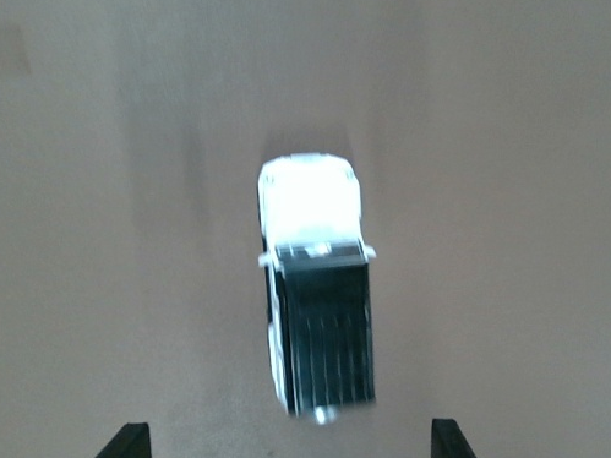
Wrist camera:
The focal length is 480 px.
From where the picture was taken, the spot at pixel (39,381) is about 24.9 cm away.
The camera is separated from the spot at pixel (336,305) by 19.9 cm.
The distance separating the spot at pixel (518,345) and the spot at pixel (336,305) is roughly 14.6 cm.
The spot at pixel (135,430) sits 14.3 cm from the camera.
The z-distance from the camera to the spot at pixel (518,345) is 27.9 cm.
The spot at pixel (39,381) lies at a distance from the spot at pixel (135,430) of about 13.9 cm.
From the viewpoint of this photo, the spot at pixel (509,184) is 27.1 cm away.
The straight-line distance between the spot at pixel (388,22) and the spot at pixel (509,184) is 11.3 cm.
